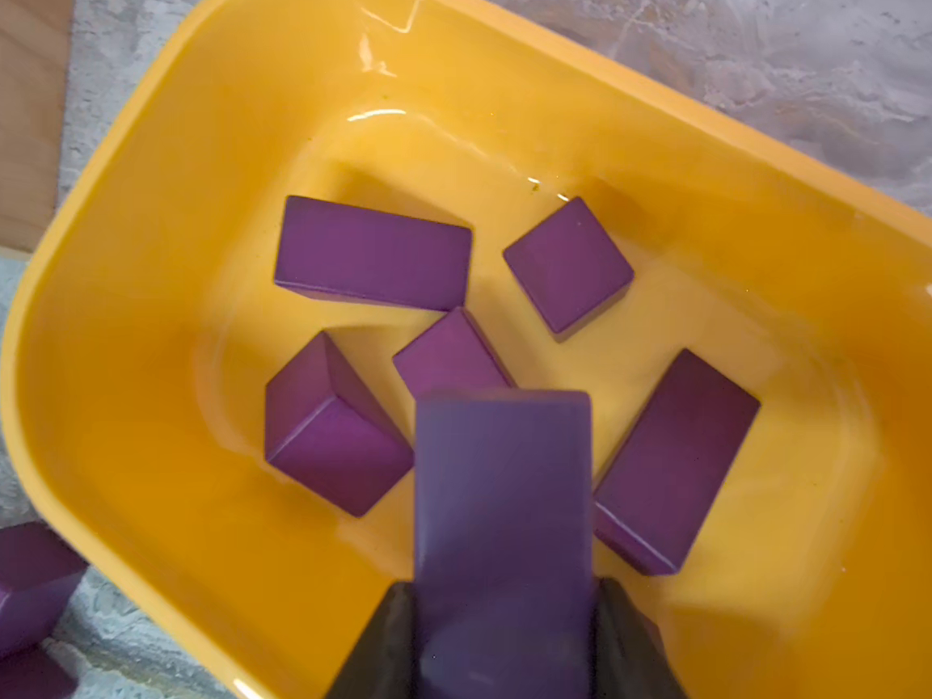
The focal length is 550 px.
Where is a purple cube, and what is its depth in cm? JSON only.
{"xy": [665, 474], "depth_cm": 16.4}
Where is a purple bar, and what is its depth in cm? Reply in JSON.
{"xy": [363, 255], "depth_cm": 18.4}
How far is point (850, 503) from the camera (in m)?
0.165
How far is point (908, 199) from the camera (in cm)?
18.4
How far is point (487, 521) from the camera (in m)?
0.087
